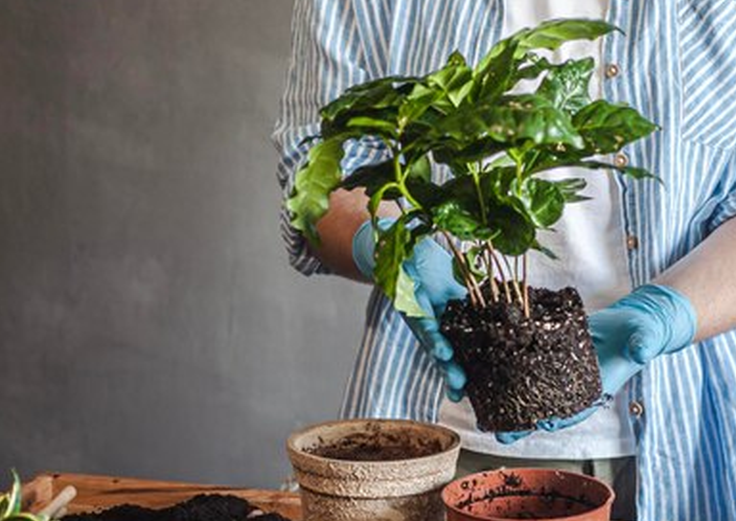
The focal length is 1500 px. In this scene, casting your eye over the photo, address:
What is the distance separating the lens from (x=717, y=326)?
1621mm

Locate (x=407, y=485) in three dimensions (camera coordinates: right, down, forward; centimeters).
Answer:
(4, 20, 134)

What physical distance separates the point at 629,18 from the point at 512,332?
20.2 inches

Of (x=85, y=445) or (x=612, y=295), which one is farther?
(x=85, y=445)

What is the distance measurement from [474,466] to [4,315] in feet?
6.41

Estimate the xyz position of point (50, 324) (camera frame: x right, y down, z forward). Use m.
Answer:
(-0.72, 0.15, 3.40)

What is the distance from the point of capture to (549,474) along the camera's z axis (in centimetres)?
135

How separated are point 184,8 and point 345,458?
1926mm

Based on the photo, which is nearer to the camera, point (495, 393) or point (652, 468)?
point (495, 393)

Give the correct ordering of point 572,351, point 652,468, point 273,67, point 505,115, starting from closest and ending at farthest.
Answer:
point 505,115
point 572,351
point 652,468
point 273,67

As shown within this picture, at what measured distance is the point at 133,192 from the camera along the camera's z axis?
10.8 ft

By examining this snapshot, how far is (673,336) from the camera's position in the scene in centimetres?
156

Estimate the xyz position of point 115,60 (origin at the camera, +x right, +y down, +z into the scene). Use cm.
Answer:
(-54, -43, 325)

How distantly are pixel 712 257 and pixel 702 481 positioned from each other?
0.27 metres

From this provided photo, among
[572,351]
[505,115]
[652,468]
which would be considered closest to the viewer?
[505,115]

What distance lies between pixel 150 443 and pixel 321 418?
0.43 m

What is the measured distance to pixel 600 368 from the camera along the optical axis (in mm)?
1562

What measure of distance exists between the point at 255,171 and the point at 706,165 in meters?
1.57

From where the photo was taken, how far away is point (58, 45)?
330 centimetres

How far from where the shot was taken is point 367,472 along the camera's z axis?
52.3 inches

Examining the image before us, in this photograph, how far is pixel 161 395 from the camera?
10.9 feet

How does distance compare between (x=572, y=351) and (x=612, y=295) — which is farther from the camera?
(x=612, y=295)

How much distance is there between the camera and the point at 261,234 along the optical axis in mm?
3186
